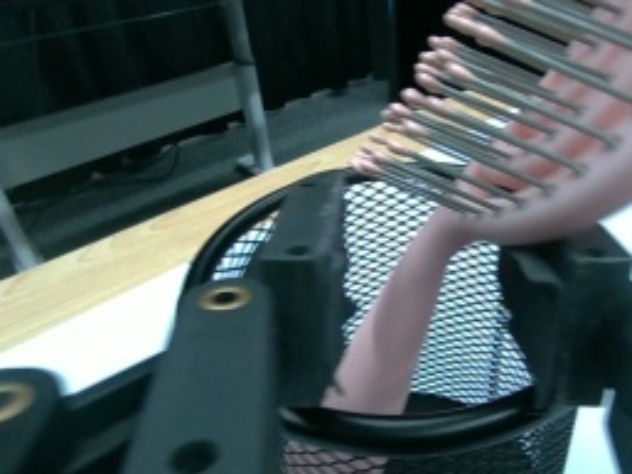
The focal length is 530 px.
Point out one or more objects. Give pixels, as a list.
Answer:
- pink handle [397, 322]

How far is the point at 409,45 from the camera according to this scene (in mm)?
1498

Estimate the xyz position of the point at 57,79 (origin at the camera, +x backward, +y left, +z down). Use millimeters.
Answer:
(-1522, 682, -422)

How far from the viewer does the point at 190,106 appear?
1672 mm

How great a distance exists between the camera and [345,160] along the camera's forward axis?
420 millimetres

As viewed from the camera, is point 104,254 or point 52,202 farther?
point 52,202

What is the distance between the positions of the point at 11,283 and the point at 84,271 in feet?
0.132

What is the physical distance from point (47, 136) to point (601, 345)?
162.8cm

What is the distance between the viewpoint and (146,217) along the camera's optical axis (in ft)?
5.608

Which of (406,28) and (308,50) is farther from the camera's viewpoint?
(308,50)

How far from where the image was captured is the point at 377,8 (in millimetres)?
2285

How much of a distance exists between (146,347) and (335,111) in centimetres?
216.5

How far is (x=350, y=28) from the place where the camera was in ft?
7.660

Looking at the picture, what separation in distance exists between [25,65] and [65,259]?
134.6 cm

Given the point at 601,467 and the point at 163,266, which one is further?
the point at 163,266

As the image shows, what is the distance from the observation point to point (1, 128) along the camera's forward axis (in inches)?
56.25

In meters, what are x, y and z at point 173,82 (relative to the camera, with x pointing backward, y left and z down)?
(-1.618, 0.408, -0.453)

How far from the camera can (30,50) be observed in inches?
57.43
